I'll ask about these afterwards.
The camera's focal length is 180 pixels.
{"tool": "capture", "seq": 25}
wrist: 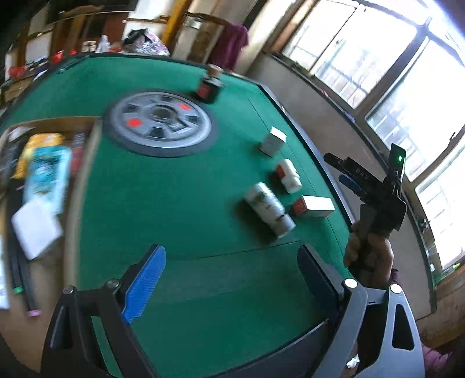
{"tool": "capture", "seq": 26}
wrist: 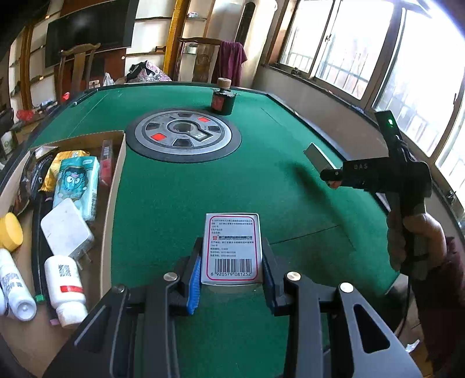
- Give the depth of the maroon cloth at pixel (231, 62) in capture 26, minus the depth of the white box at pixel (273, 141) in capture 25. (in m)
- 0.678 metres
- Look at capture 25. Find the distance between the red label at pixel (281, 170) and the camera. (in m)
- 0.315 metres
